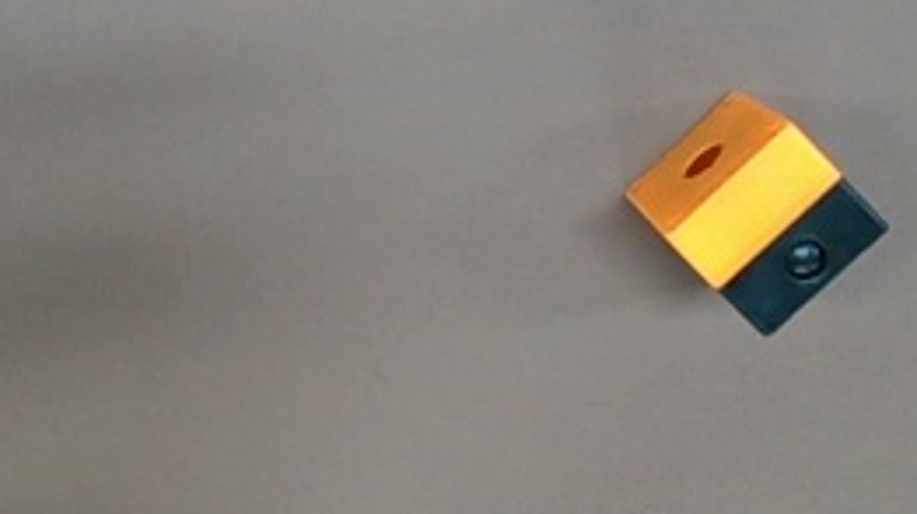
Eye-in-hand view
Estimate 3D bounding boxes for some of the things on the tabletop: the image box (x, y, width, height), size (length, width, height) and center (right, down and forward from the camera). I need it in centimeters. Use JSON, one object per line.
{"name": "orange and black box", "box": [626, 91, 260, 241], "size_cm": [7.3, 7.1, 7.7], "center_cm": [12.5, -2.7, 63.1]}
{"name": "yellow push button switch", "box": [626, 91, 214, 199], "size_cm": [7.2, 4.2, 7.7], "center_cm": [11.5, -3.8, 62.6]}

